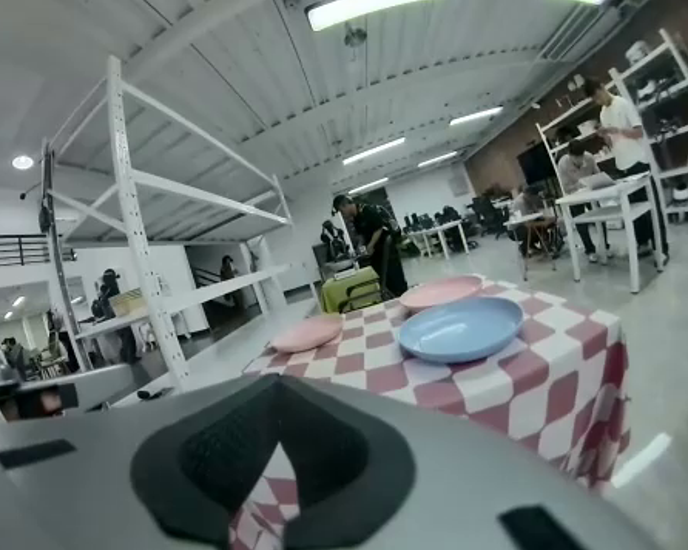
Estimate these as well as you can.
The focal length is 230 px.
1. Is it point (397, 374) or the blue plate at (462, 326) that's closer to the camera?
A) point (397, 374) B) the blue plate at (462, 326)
A)
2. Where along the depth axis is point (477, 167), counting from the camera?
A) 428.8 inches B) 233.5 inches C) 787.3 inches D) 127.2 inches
B)
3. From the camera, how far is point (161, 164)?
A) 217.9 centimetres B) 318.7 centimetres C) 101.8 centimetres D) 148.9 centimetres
C)
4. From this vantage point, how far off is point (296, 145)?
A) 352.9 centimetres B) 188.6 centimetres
A)
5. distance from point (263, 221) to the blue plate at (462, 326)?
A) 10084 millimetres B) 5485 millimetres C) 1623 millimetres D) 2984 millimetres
C)
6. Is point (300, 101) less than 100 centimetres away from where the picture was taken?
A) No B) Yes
A)
